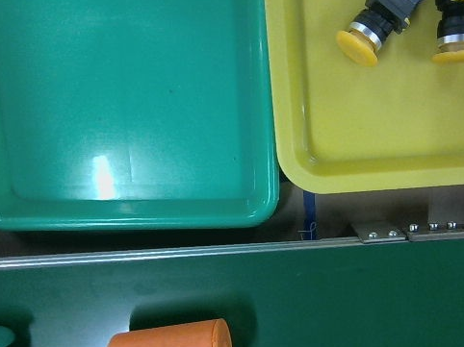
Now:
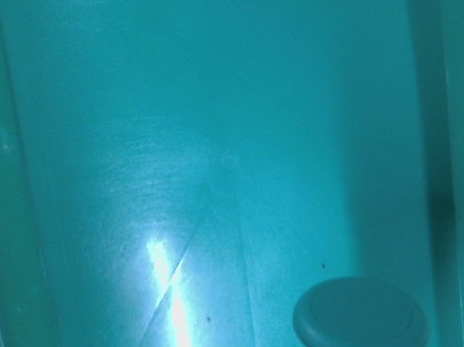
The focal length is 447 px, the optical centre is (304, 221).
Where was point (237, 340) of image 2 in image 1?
[116, 136]
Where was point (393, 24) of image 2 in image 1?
out of view
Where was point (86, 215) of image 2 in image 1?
[24, 46]
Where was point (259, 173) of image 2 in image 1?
[134, 29]
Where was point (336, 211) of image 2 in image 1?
[180, 58]
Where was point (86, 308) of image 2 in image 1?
[21, 107]
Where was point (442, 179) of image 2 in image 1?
[243, 43]
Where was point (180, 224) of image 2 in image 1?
[83, 57]
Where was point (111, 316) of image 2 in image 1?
[37, 113]
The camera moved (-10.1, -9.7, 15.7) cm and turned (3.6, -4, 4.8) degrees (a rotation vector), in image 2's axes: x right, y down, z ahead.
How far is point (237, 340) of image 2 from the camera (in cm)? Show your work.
Same point in image 1: (116, 136)
Lens distortion: small
Without the rotation = (116, 136) rotated by (-3.6, 4, -4.8) degrees = (148, 181)
Parallax in y = 181 - 340 = -159 px
Pixels from centre = 181 - 221 = -40 px
Depth = (focal length × move down - pixels from centre × move ahead) / parallax = (447 × (-9.7) - (-40) × 15.7) / (-159) = (-4335.9 - (-628)) / (-159) = -3707.9 / (-159) = 23.3 cm
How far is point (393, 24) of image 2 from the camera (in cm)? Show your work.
Same point in image 1: out of view, so can't triangulate
Depth by eye ≈ 20.7 cm
